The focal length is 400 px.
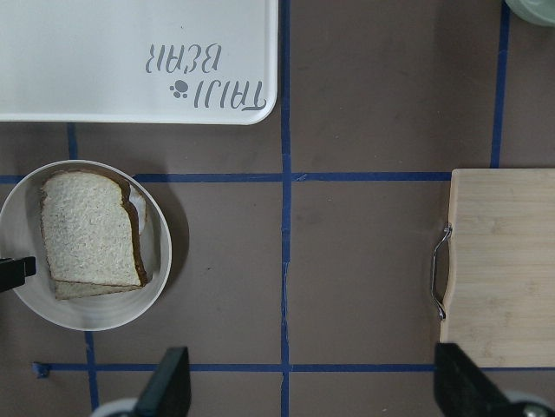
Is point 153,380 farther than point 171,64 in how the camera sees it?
No

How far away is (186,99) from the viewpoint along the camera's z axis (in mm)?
449

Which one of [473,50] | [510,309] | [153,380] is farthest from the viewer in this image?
[510,309]

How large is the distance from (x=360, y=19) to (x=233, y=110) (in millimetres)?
168

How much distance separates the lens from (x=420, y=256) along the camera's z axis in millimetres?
476

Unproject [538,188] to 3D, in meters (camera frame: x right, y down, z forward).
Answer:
(0.288, -0.022, 0.446)

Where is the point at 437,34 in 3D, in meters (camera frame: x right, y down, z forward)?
(0.171, -0.188, 0.435)

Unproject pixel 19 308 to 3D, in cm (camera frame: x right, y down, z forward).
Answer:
(-32.1, 12.4, 49.6)

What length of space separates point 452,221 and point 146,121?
14.14 inches

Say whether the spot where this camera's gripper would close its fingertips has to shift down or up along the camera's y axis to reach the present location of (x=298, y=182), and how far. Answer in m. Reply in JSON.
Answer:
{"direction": "up", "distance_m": 0.088}

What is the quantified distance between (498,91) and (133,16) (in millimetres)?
407

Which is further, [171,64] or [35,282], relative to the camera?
[35,282]

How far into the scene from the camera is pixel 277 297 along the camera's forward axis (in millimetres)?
488

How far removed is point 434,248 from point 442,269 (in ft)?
0.093

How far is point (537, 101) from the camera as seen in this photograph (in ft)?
1.460

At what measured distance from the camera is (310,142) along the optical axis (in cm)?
45.6

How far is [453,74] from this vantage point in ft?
1.448

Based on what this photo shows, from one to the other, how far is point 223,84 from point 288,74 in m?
0.073

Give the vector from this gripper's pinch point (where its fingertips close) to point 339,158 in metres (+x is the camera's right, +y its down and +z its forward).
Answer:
(0.057, -0.115, 0.299)

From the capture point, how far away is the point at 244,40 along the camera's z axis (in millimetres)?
437

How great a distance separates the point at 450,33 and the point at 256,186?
0.269m

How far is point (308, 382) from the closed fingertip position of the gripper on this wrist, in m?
0.382

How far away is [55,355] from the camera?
1.658 ft

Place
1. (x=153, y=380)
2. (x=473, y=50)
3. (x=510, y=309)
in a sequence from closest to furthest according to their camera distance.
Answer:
(x=153, y=380)
(x=473, y=50)
(x=510, y=309)

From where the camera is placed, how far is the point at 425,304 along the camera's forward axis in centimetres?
48.6

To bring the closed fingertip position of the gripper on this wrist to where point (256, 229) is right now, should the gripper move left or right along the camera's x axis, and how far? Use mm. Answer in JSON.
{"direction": "left", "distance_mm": 39}

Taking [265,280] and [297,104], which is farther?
[265,280]
